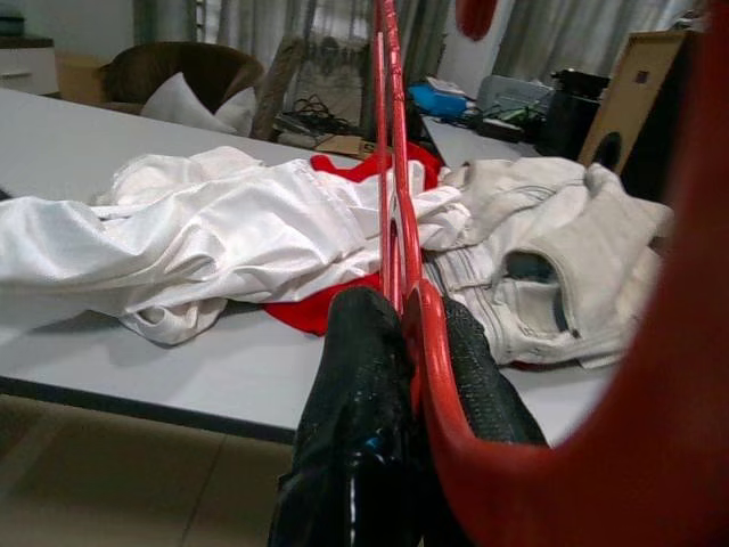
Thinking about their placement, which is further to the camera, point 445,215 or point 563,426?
point 445,215

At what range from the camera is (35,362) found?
0.298 meters

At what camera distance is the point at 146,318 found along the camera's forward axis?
33.0 centimetres

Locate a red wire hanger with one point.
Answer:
[394, 171]

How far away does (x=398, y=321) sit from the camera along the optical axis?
0.084 metres

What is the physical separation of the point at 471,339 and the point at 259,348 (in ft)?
0.975

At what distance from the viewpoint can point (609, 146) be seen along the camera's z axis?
0.970 metres

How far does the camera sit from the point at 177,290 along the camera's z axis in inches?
13.54

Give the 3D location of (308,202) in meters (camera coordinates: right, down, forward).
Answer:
(-0.051, -0.060, 0.409)

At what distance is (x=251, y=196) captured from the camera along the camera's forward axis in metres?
0.398

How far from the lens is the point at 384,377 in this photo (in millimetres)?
65

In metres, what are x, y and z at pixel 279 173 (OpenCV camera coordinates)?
(-0.078, -0.088, 0.419)

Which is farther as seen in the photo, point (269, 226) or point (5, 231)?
point (269, 226)

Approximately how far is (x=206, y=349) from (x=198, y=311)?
0.030 m

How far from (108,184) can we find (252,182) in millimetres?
272

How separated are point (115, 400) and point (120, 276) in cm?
8.0

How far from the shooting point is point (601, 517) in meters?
0.054
